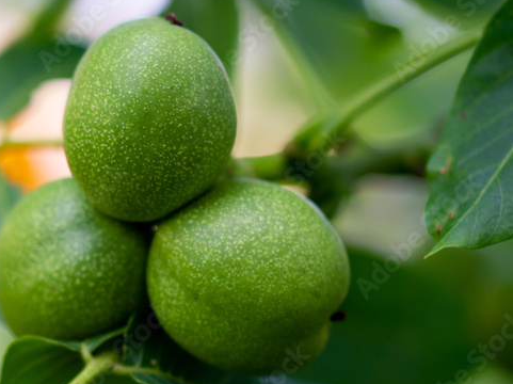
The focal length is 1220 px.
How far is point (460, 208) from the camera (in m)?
0.267
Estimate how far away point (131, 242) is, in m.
0.297
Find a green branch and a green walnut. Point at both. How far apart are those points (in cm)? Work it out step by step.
Green branch: pixel (378, 93), depth: about 32.0 cm
Green walnut: pixel (147, 121), depth: about 27.5 cm
Gap across the image: about 6.1 cm
Depth gap = 32.0 - 27.5 = 4.5 cm
Total distance = sqrt(gap across the image^2 + depth gap^2) = sqrt(6.1^2 + 4.5^2) = 7.6 cm
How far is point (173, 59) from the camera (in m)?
0.276
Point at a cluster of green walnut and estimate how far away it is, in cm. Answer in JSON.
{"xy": [167, 217], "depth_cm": 29.5}
